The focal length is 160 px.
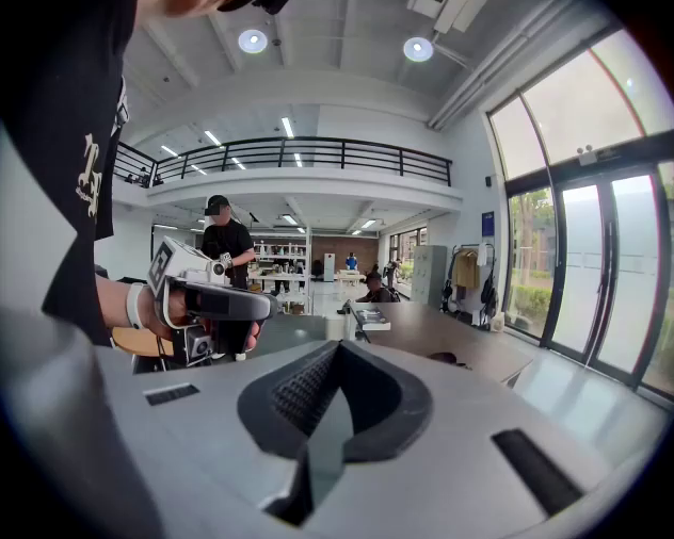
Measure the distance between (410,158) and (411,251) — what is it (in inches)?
126.11

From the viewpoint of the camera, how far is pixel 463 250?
2666 mm

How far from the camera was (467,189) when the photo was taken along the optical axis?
2.694m

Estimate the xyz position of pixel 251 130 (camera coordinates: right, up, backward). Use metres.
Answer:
(-3.186, 5.099, -4.357)

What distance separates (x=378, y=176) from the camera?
2732 millimetres

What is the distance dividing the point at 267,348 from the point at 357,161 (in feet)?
12.284

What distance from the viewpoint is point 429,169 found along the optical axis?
119.46 inches

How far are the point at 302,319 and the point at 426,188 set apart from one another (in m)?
3.628

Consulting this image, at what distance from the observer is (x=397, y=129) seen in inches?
115.45

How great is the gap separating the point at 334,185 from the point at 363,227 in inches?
102.35

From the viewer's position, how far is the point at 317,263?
6029mm

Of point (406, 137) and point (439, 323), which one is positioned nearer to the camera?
point (439, 323)

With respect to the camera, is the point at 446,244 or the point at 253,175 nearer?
the point at 253,175

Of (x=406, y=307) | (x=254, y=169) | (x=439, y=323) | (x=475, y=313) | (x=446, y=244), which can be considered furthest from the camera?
(x=446, y=244)

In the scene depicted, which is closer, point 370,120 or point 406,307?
point 406,307

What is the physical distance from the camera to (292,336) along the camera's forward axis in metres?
2.378

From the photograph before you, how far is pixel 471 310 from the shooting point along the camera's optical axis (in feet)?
8.671

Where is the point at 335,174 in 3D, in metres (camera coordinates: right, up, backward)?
(-0.032, 1.770, -2.714)

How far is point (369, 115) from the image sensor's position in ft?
9.436

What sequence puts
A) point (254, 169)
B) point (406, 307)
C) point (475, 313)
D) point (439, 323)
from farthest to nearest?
point (254, 169) > point (475, 313) > point (406, 307) > point (439, 323)

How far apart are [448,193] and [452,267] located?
1.592 m

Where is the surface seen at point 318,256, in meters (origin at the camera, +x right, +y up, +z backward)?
(-0.703, 0.502, -6.007)

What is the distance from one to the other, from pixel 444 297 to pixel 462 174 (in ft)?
9.345
